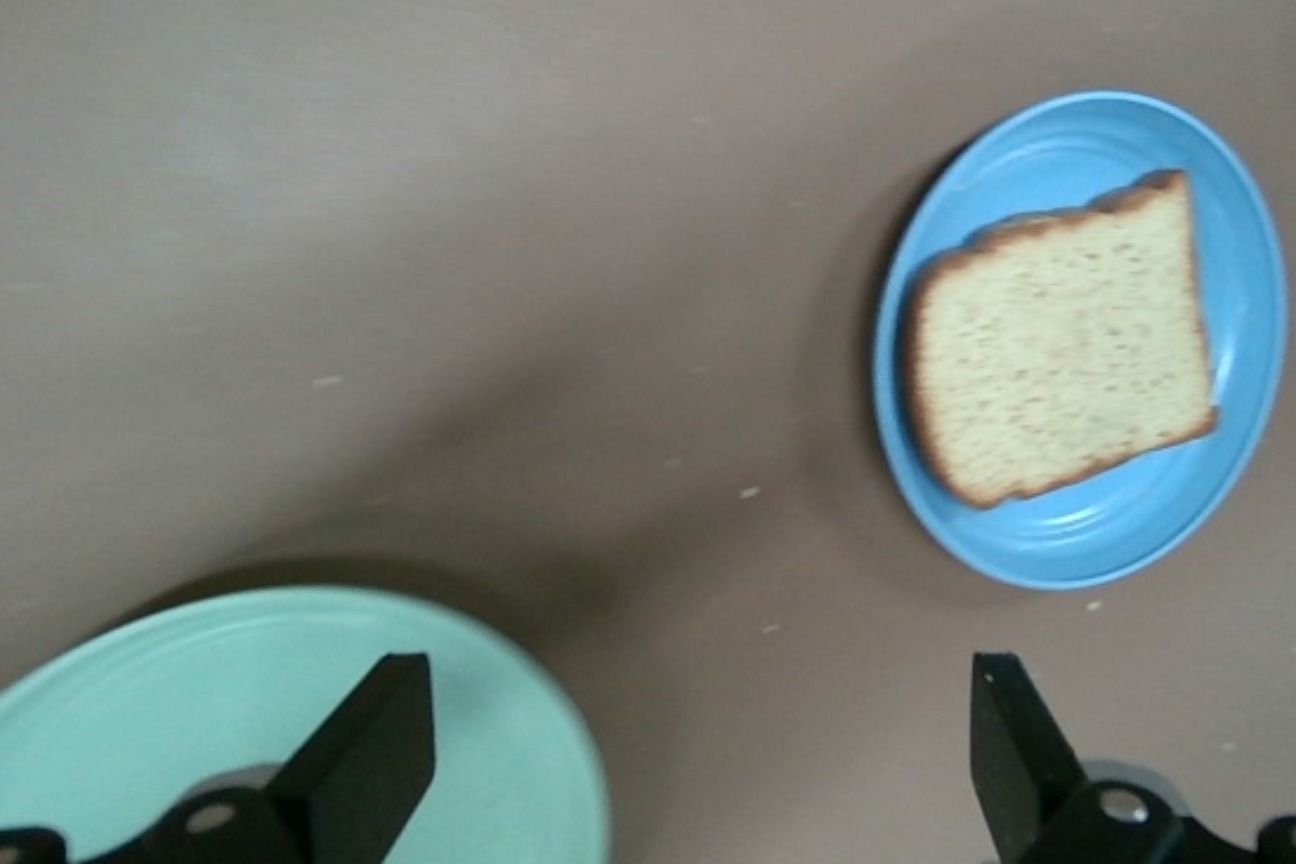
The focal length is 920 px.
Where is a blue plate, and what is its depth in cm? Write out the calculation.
Location: (1072, 149)
Endpoints: (1080, 95), (1080, 586)
Size in the image = 586 - 95 = 491 px
Real size ~ 20.1 cm
Depth = focal length * real size / size in the image = 920 * 20.1 / 491 = 37.7 cm
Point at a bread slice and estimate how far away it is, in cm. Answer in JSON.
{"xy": [1056, 362], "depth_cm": 36.1}
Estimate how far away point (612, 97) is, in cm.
30.8
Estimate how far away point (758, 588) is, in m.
0.352
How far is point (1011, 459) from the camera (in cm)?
35.8
